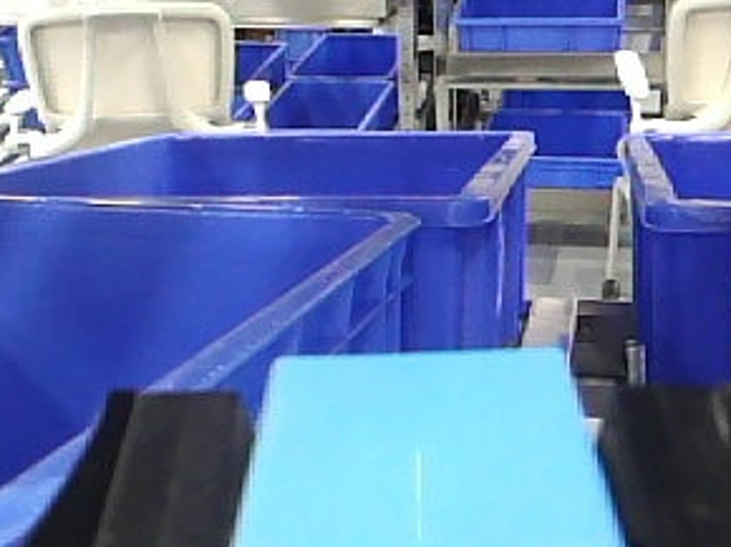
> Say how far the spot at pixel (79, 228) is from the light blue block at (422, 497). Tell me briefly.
Straight line: 57.9 centimetres.
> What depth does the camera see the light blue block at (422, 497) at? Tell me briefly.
Somewhere near 9.6 centimetres.
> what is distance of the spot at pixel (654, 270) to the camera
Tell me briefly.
The spot at pixel (654, 270) sits about 66.5 centimetres away.
